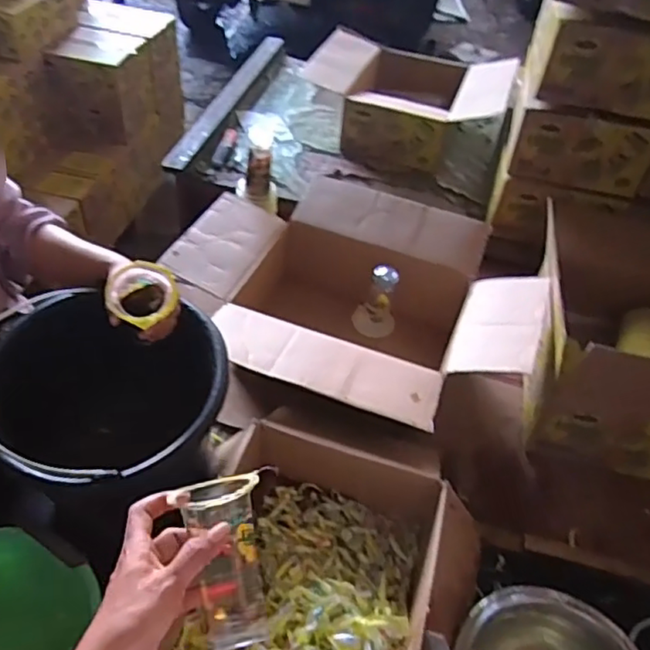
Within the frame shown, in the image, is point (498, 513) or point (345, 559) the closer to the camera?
point (345, 559)

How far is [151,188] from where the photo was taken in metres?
2.074

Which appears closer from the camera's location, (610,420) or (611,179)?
(610,420)

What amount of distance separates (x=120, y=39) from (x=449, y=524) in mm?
1874

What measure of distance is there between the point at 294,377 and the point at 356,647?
0.316 metres

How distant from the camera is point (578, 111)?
39.61 inches

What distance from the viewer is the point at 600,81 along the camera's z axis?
3.147 feet

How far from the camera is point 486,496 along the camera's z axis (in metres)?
0.867

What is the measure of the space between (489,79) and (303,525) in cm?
106.6

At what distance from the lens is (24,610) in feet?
2.162

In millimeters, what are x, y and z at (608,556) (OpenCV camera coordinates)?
(385, 315, 808)

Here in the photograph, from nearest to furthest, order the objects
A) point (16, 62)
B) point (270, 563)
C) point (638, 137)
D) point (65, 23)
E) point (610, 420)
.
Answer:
point (270, 563), point (610, 420), point (638, 137), point (16, 62), point (65, 23)

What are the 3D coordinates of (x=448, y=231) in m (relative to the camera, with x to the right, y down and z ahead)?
(0.206, -0.156, 0.990)

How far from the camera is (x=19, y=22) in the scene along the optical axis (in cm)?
160.3

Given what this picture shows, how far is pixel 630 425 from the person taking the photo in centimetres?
80.0

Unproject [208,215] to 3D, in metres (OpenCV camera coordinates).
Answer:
(-0.194, -0.183, 0.989)

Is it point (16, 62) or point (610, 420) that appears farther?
point (16, 62)

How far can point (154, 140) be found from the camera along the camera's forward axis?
6.726 ft

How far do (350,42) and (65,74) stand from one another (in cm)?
87.5

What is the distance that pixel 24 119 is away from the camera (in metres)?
1.686

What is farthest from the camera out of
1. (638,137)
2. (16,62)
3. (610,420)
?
(16,62)

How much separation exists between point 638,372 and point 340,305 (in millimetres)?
487

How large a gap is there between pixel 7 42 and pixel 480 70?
1244mm
